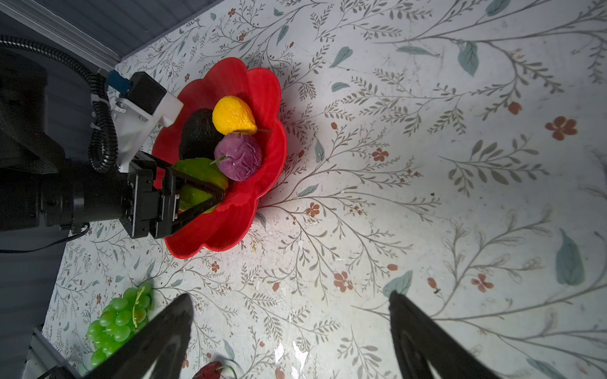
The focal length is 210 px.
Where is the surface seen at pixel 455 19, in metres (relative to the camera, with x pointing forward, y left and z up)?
(0.210, -0.161, 0.154)

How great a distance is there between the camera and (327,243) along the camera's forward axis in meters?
0.228

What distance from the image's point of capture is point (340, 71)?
10.34 inches

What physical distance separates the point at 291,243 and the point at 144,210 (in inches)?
6.02

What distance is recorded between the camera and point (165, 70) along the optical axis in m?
0.486

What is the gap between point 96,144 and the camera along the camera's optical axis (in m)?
0.191

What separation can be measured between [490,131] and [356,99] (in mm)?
126

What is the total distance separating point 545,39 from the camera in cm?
17.5

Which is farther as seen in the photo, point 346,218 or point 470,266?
point 346,218

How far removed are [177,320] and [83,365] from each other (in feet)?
1.825

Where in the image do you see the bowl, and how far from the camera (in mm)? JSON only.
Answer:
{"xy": [262, 85], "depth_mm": 271}

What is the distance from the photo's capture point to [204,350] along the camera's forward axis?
0.905 ft

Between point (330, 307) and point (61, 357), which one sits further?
point (61, 357)

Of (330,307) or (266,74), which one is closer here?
(330,307)

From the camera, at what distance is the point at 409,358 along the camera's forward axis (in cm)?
8.2

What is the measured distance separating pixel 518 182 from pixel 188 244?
1.104 feet

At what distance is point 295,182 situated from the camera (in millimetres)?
262

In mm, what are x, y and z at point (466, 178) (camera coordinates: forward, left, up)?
(181, -148, 5)
